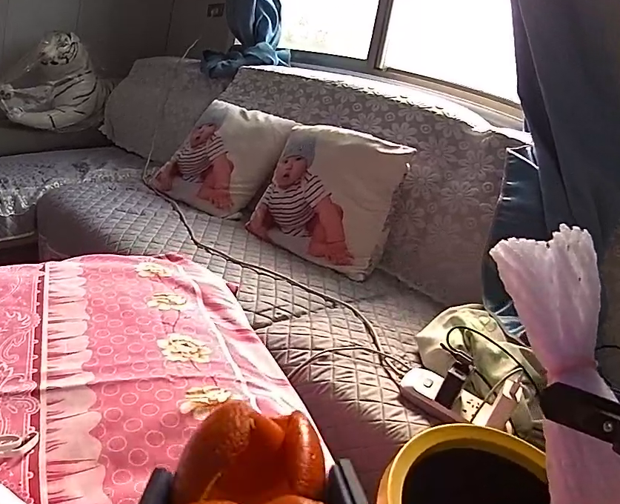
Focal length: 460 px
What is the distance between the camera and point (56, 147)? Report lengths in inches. 74.3 in
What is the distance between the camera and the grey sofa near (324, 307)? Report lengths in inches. 36.3 in
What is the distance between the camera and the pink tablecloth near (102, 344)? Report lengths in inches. 15.7 in
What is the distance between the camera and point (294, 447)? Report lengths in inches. 4.1 in
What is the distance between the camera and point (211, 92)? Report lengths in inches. 68.9 in
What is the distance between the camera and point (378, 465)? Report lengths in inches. 22.5 in
